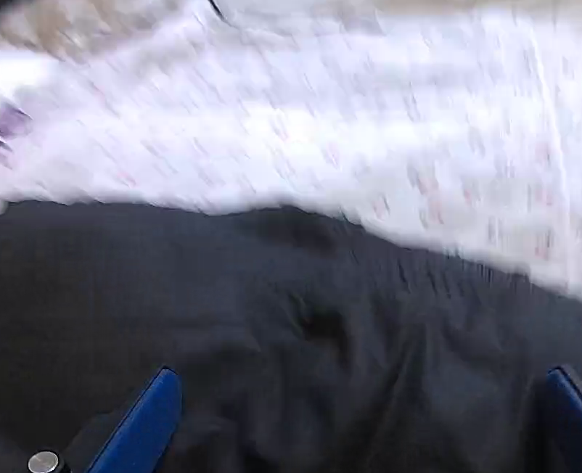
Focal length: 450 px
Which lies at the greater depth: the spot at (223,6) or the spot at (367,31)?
spot at (223,6)
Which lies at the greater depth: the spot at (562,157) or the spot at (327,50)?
spot at (327,50)
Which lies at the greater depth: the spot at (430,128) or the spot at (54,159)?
spot at (54,159)
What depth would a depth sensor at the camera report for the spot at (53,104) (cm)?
47.8
